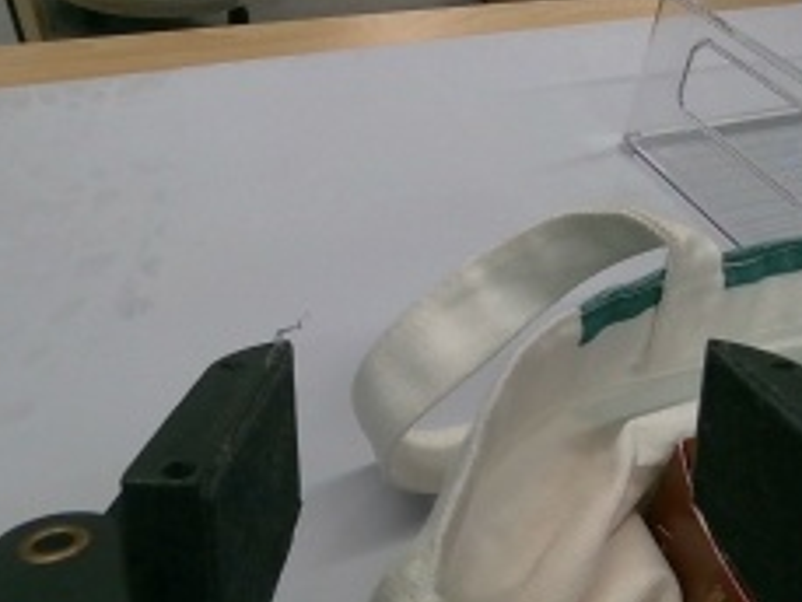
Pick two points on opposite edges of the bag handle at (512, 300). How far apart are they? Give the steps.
True size: about 7.6 cm
Endpoints: (376, 449), (591, 214)
Size in the image = sqrt((591 - 376)^2 + (449 - 214)^2) = 319 px
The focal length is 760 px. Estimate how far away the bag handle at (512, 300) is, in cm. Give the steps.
Distance = focal length * true size / size in the image = 760 * 7.6 / 319 = 18.1 cm
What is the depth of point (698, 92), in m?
0.38
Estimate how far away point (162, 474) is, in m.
0.07
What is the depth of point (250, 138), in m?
0.35
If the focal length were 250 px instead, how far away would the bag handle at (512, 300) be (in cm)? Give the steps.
Distance = focal length * true size / size in the image = 250 * 7.6 / 319 = 6.0 cm
